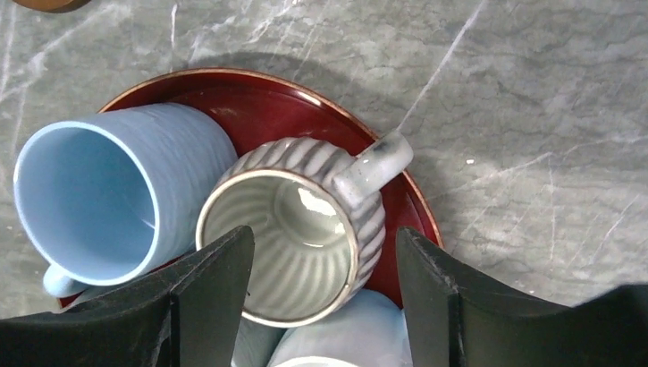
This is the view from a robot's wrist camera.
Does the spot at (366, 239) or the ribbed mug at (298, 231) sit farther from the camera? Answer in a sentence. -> The ribbed mug at (298, 231) sits farther back.
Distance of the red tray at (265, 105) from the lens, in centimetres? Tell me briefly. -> 26.0 centimetres.
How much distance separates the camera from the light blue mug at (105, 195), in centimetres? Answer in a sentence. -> The camera is 24.9 centimetres from the light blue mug at (105, 195).
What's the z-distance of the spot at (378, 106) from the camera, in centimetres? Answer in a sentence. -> Its depth is about 24.6 centimetres.
